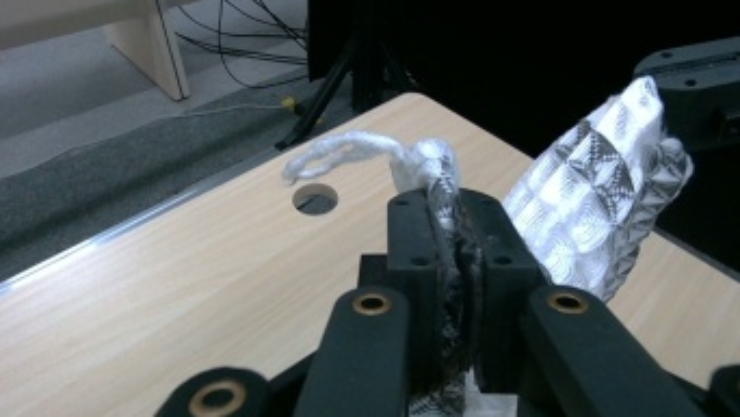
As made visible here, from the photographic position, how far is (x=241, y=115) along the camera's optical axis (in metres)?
1.592

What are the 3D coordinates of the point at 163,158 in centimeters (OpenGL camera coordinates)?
(-61.3, 15.0, -143.8)

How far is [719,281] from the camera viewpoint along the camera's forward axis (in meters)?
0.449

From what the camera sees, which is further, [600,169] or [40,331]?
[40,331]

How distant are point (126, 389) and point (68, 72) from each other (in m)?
1.719

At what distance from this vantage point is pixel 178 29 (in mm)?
1913

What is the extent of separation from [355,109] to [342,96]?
12.7cm

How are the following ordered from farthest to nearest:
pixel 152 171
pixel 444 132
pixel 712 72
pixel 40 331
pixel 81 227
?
pixel 152 171 → pixel 81 227 → pixel 444 132 → pixel 40 331 → pixel 712 72

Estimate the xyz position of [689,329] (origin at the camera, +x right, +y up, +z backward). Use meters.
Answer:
(0.295, -0.112, -0.415)

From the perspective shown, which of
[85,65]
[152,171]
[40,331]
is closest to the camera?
[40,331]

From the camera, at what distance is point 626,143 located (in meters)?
0.125

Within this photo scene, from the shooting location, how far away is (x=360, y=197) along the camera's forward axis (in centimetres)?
52.2

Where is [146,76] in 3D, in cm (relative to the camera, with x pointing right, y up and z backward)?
(-79.6, 47.3, -171.4)

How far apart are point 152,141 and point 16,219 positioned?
40.1cm

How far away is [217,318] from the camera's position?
414 millimetres

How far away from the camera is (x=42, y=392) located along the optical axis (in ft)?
1.203

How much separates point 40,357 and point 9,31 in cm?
120.0

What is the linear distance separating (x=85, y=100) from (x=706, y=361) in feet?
5.882

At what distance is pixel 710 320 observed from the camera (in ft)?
1.378

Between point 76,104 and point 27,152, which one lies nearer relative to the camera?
point 27,152

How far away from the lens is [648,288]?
1.452 ft

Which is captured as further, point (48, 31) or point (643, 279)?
point (48, 31)

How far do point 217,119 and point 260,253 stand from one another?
1220 millimetres
